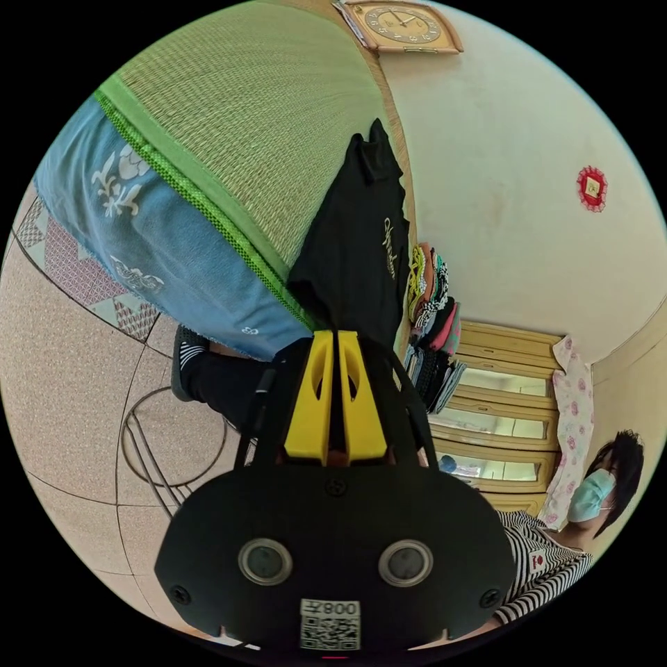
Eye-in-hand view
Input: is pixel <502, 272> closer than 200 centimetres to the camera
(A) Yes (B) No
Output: A
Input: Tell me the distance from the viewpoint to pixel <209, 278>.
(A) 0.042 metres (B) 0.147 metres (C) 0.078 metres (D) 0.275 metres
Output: B
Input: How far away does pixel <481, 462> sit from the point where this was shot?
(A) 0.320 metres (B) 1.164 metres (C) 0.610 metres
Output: B
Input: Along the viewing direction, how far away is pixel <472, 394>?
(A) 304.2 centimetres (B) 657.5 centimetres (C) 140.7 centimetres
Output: C
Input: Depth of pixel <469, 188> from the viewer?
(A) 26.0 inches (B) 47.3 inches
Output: A
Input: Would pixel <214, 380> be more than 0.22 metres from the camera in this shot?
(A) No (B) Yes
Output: B
